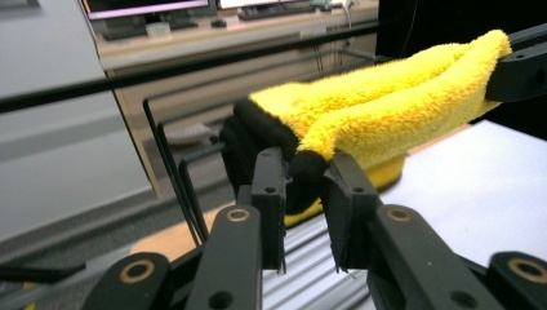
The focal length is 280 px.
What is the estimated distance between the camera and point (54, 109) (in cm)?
107.4

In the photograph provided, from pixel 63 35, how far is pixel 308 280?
1166mm

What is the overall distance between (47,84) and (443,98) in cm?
129.8

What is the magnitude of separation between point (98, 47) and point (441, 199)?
1.319m

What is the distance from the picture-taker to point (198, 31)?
1316mm

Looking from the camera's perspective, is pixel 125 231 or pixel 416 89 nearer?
pixel 416 89

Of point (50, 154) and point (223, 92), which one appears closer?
point (50, 154)

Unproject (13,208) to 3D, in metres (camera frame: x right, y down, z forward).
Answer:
(-1.081, 0.221, 1.154)

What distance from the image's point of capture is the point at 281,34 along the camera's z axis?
55.74 inches

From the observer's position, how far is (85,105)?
1.120m

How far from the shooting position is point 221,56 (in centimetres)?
100.9

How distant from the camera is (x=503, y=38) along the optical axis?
5.37 inches

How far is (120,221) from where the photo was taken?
1.347m

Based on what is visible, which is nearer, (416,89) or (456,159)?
(416,89)

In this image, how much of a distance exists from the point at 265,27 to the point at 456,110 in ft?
4.520

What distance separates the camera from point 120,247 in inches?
47.94

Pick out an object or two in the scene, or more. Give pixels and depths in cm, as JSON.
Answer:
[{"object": "shared yellow cloth", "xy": [387, 109], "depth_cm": 11.8}]

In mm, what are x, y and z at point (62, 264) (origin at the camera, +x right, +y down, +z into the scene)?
(-885, 456, 1163)
